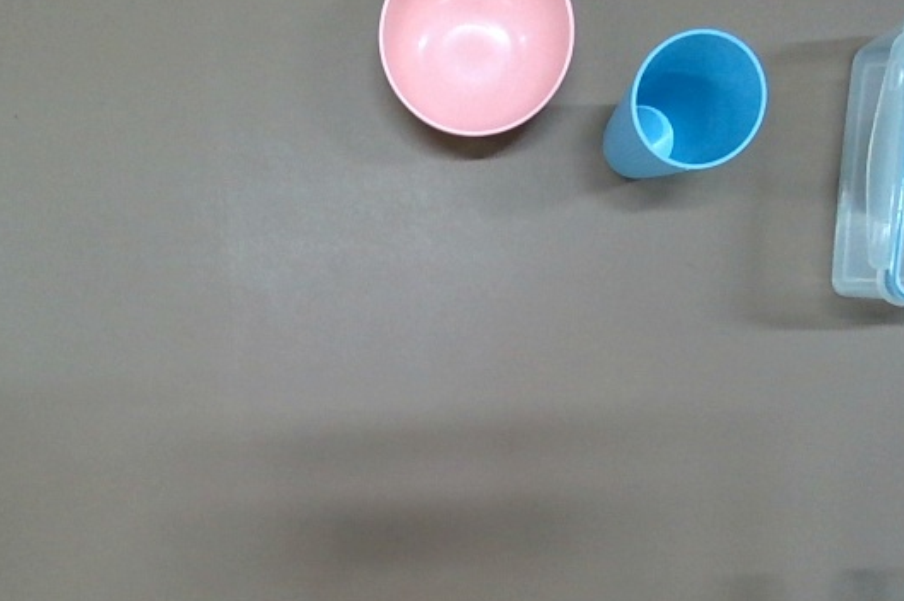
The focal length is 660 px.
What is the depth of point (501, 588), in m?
0.558
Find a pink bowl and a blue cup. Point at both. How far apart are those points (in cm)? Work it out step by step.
Pink bowl: pixel (474, 50), depth ≈ 49.1 cm
Blue cup: pixel (691, 110), depth ≈ 46.9 cm
Difference in the image plane ≈ 16.1 cm
Depth difference = 49.1 - 46.9 = 2.2 cm
Straight-line distance = √(difference in the image plane² + depth difference²) = √(16.1² + 2.2²) = 16.2 cm
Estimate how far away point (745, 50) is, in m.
0.393
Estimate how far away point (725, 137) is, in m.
0.431
